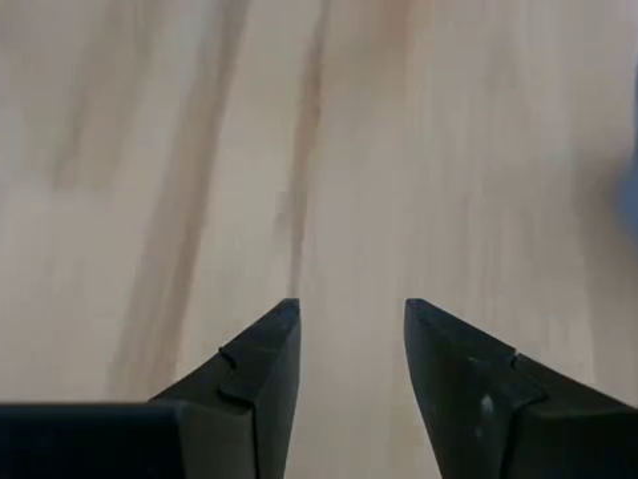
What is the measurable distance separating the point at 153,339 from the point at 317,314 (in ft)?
0.235

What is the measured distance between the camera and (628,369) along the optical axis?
0.657ft

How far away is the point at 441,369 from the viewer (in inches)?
3.26

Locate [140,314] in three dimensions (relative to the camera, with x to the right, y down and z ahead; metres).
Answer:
(-0.078, 0.033, 0.186)

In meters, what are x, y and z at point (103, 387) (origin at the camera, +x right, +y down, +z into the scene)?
(-0.089, 0.061, 0.175)

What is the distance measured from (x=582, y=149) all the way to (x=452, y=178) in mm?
80

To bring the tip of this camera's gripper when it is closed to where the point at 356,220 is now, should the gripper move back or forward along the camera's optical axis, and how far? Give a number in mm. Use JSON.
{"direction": "forward", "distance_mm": 103}

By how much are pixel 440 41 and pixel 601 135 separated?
105 millimetres

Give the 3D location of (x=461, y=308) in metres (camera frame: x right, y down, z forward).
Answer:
(0.067, 0.032, 0.202)

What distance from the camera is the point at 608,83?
0.850ft

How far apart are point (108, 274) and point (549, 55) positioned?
0.275m

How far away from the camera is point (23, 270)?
18.7 cm

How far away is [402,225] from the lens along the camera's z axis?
213 mm

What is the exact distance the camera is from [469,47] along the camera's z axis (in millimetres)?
258

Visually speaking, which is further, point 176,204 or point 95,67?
point 95,67

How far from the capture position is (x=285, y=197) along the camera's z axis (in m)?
0.212

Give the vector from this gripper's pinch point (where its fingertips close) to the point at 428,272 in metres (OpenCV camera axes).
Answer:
(0.044, -0.004, 0.097)

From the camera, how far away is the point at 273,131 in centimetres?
22.4

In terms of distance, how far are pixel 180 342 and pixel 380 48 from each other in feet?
0.636

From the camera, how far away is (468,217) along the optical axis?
21.9 cm

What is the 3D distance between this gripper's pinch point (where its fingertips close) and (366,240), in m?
0.102

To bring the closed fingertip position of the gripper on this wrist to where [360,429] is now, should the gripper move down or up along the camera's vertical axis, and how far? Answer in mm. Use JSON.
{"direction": "down", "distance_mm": 60}

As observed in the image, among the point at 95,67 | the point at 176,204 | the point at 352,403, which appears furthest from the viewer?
the point at 95,67

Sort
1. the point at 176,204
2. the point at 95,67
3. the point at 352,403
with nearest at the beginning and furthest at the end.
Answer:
the point at 352,403 < the point at 176,204 < the point at 95,67

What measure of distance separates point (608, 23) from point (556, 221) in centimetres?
15.1

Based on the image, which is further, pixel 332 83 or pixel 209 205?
pixel 332 83
